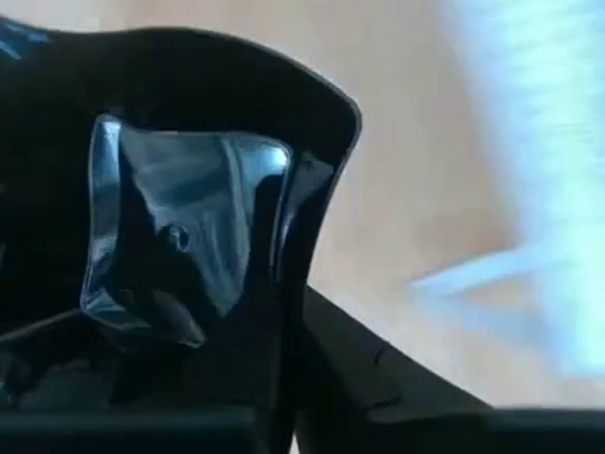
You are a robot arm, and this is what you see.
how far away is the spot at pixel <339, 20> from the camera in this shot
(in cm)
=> 27.8 cm, roughly.
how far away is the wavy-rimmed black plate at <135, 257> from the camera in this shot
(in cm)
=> 11.4 cm, roughly.
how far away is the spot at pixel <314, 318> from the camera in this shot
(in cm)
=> 8.7 cm, roughly.
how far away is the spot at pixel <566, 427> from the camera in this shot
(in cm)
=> 3.9 cm, roughly.
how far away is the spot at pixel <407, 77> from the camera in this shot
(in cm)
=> 28.6 cm, roughly.
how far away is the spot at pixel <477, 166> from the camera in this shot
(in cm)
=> 29.7 cm, roughly.
